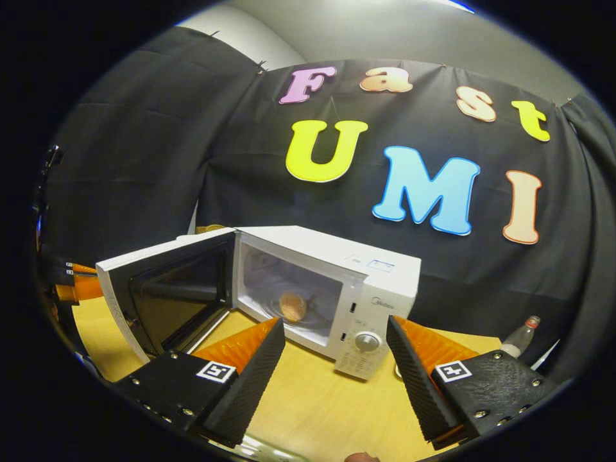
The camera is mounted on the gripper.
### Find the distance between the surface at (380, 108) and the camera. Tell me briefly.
It's about 66.8 cm away.

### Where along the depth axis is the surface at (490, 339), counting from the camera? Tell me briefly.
It's about 34.1 cm away.

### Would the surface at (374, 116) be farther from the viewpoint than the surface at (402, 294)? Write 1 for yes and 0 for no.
1

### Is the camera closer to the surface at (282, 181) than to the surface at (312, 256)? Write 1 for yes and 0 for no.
0

